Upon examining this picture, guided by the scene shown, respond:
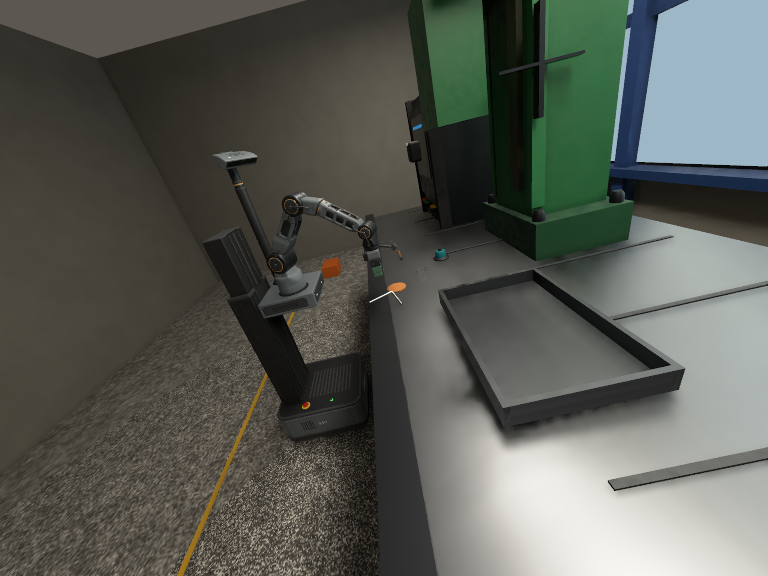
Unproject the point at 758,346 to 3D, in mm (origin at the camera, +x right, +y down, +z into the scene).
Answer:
(927, 145, 705)

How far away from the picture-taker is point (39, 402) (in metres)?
2.357

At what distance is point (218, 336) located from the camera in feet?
10.582

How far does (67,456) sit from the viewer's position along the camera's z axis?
6.821ft

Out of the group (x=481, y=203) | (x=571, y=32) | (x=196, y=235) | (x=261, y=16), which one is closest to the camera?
(x=571, y=32)

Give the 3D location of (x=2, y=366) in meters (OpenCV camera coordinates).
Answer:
(-2.940, 0.605, 2.194)

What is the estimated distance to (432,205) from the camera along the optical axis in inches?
87.02

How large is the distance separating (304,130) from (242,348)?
325.0 centimetres

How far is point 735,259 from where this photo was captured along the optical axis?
1.027 m

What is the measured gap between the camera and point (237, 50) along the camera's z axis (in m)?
3.775

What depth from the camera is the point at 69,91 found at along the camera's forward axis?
323.6cm

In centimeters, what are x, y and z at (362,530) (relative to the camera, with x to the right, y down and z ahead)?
(-9.5, 107.1, 125.7)

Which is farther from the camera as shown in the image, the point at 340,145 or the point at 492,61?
the point at 340,145

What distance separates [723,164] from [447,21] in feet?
7.144

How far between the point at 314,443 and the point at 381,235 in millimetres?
1567

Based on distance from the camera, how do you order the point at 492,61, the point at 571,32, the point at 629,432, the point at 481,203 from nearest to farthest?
the point at 629,432 → the point at 571,32 → the point at 492,61 → the point at 481,203

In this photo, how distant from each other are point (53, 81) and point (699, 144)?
602.2 cm

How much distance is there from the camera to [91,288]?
116.99 inches

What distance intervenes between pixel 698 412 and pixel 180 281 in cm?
519.7

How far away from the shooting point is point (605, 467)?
1.811 ft

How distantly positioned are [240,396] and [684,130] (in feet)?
12.681

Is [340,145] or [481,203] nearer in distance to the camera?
[481,203]

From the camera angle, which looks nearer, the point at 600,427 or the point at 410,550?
the point at 410,550
